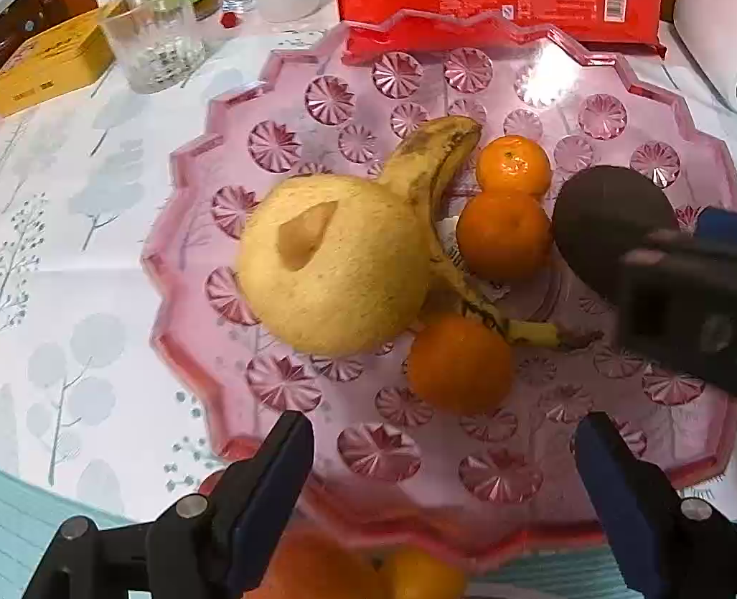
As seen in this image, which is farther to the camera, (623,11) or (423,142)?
(623,11)

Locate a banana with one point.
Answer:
[435, 164]

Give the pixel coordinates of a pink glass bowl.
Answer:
(385, 451)

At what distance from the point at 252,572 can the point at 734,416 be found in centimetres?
15.8

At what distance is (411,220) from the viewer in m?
0.148

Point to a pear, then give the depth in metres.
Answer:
(334,264), 0.137 metres

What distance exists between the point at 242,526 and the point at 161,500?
143 millimetres

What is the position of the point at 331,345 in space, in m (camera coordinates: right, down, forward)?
(-0.012, 0.015, 0.146)

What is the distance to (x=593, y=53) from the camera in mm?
206

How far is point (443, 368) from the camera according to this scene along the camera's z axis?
151 millimetres

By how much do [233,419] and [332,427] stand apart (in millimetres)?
35

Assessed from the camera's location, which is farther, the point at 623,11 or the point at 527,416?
the point at 623,11

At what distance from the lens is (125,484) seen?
0.613ft

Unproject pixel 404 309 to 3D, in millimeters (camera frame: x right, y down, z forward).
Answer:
(12, 3, 147)

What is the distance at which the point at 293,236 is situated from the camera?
14.7 cm

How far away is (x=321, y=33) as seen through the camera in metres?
0.337

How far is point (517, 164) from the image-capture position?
7.99 inches

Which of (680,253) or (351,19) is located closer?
(680,253)

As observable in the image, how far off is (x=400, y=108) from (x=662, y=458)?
0.222 m

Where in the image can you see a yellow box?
(54,63)

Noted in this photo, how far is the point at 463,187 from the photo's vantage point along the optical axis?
23.6 cm
